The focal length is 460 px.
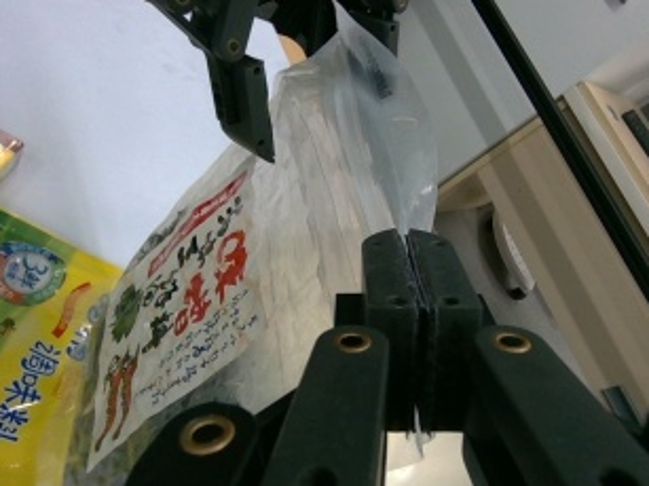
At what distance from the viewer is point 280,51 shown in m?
0.615

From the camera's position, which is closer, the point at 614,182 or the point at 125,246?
the point at 125,246

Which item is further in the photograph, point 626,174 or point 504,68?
point 504,68

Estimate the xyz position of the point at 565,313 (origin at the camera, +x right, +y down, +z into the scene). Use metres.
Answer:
(0.742, 0.218, 1.351)

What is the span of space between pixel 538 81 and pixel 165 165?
3.049 ft

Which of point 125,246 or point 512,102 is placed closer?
point 125,246

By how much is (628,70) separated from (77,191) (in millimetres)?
1492

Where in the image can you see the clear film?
(381,144)

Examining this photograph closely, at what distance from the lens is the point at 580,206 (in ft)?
4.228

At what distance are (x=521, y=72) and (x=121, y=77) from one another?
929 mm

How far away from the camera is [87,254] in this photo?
0.336 m

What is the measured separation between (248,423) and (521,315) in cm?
201.7

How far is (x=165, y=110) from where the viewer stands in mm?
455

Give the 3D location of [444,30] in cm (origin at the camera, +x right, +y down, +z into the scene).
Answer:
(40.4, -70.9, 149.1)

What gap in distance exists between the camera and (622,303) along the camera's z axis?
124.2 centimetres

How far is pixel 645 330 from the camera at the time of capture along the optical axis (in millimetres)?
1208

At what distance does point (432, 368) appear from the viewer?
80 mm

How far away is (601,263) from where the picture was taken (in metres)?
1.268
